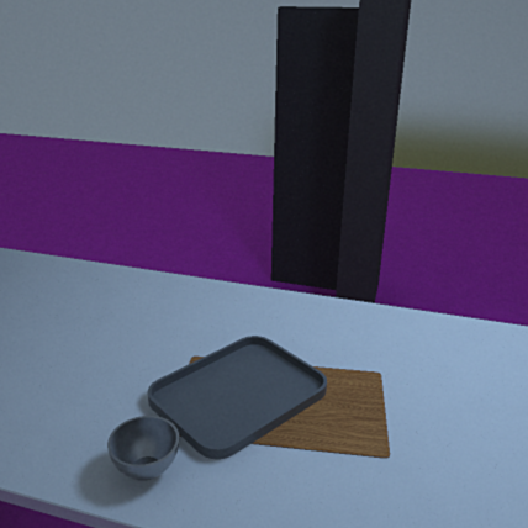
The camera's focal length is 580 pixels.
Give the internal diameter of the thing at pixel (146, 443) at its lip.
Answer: 9.7 centimetres
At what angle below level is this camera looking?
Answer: 27 degrees
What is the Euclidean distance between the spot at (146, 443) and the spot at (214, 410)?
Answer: 13.6 centimetres
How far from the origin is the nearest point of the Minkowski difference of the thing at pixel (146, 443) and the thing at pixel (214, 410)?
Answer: 3.1 centimetres
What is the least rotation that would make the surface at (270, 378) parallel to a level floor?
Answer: 0 degrees
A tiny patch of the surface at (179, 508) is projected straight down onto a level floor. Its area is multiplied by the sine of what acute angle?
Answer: 90 degrees
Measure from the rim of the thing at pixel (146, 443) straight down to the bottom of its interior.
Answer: 5.4 centimetres
